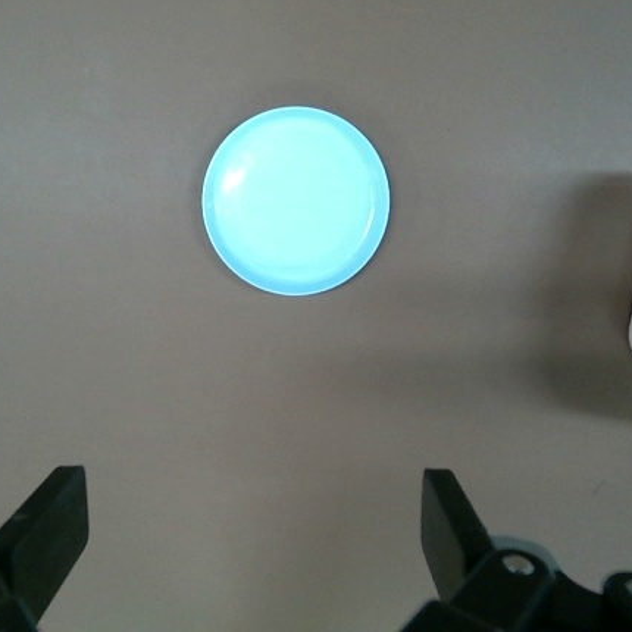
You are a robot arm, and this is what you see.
The span of the light-blue plate @ (296, 187) from edge to edge is 18.4 centimetres.
